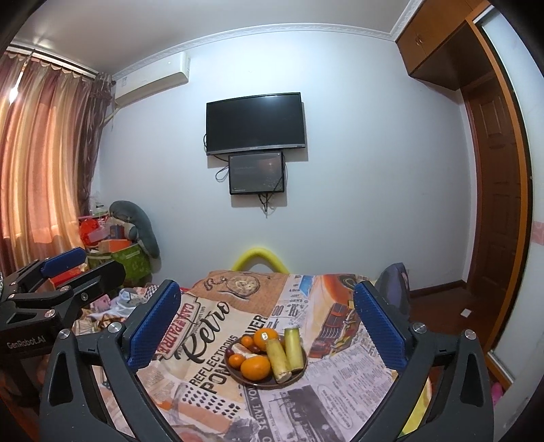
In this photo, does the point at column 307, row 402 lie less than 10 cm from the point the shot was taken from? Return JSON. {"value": false}
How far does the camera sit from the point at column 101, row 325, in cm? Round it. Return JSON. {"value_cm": 53}
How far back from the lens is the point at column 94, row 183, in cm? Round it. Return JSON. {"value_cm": 163}
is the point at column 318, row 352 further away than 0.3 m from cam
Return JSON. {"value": true}
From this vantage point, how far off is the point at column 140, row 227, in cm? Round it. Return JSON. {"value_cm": 153}
